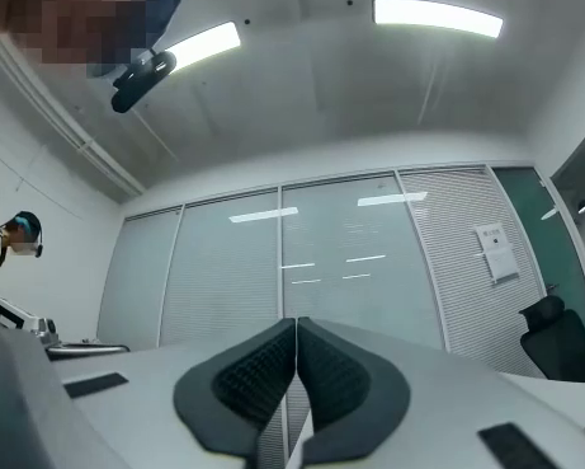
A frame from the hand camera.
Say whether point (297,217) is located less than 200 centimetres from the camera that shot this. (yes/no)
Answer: Yes
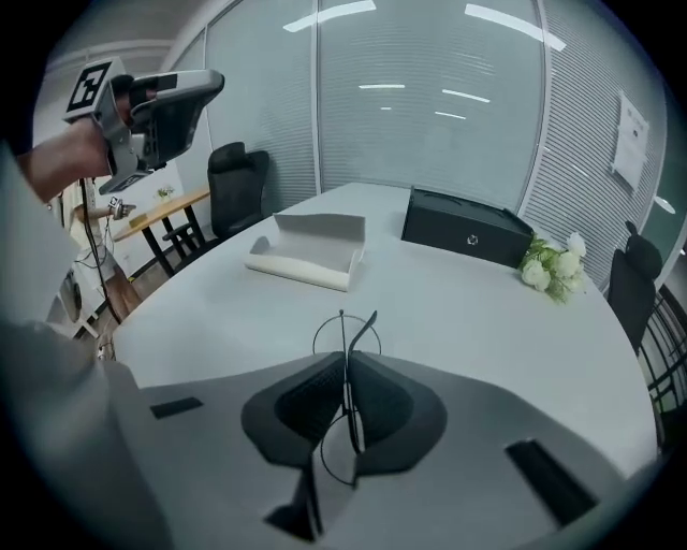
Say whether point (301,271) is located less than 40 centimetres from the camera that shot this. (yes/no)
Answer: Yes
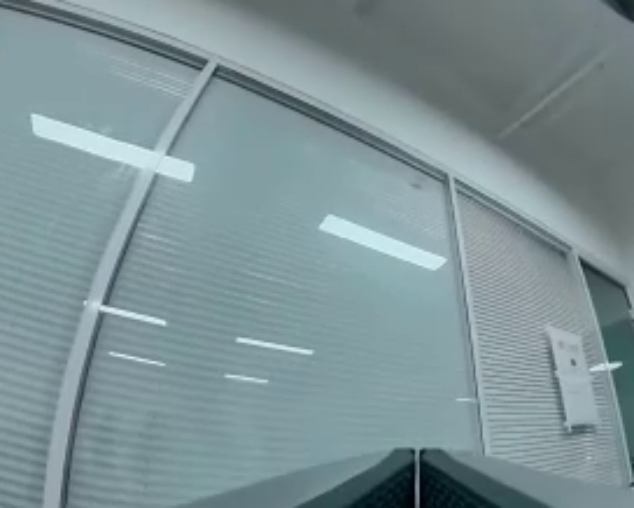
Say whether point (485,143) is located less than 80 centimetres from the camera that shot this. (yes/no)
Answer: No
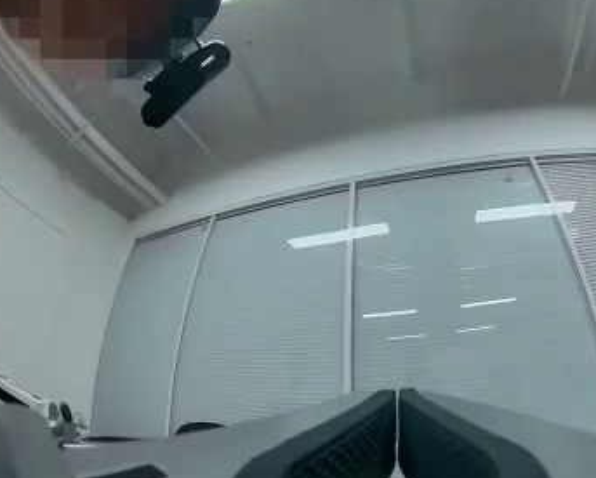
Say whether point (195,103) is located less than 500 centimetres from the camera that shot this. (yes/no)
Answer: Yes
